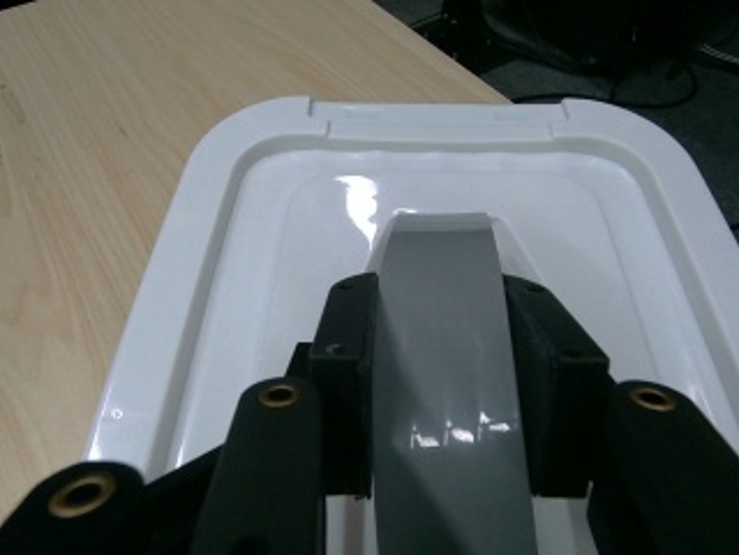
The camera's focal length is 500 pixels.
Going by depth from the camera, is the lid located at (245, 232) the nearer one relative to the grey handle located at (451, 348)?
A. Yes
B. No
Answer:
B
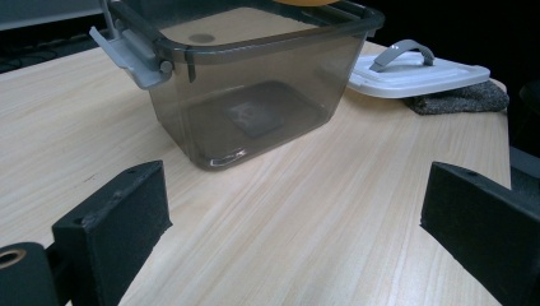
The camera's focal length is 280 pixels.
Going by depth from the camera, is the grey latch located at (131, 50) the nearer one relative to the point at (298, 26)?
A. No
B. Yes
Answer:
B
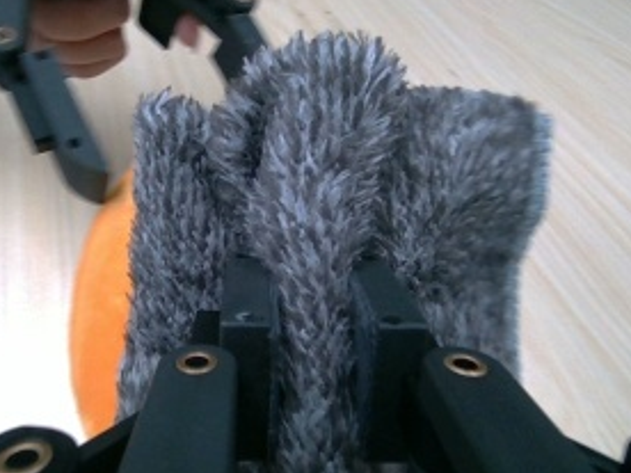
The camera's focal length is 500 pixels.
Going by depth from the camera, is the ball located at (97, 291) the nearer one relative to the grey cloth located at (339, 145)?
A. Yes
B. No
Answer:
B
